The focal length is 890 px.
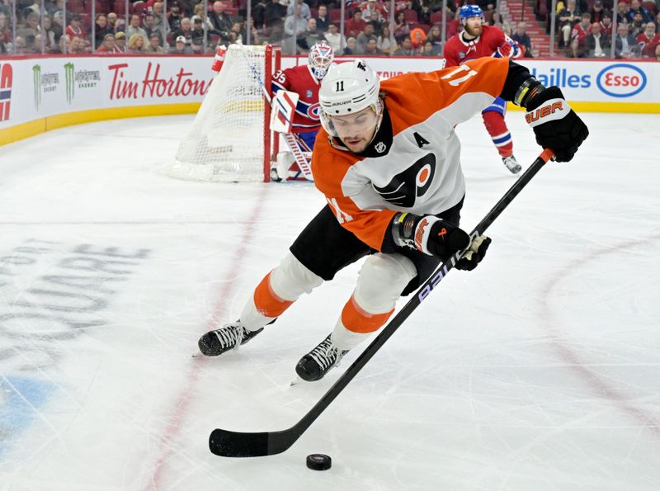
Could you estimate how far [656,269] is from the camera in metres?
3.71

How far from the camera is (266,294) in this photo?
2.57 metres

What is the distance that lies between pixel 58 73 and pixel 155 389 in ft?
20.4

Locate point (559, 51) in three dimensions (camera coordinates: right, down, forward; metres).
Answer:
(2.74, -2.31, 10.64)

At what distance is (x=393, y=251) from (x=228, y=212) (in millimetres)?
2628

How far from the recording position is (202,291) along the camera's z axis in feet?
10.9

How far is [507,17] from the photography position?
1068 centimetres

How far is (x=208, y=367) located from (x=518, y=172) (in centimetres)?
404

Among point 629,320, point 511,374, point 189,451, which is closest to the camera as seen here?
point 189,451

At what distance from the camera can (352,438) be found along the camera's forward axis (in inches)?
83.9

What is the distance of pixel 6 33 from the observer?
713 centimetres

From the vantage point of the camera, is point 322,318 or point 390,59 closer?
point 322,318

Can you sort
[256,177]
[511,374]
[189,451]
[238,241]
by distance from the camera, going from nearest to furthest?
1. [189,451]
2. [511,374]
3. [238,241]
4. [256,177]

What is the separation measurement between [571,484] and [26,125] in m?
6.49

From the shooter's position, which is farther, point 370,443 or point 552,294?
point 552,294

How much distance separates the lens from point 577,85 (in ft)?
34.9

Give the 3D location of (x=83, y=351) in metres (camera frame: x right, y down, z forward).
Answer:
(-0.74, 0.32, 2.68)

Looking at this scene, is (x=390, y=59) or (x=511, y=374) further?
(x=390, y=59)

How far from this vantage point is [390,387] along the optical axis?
245cm

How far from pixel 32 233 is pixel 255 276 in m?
1.30

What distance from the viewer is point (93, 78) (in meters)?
8.83

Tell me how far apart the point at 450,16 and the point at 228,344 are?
8.85 m

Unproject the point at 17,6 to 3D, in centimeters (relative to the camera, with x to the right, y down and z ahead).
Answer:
(-262, -201, 748)
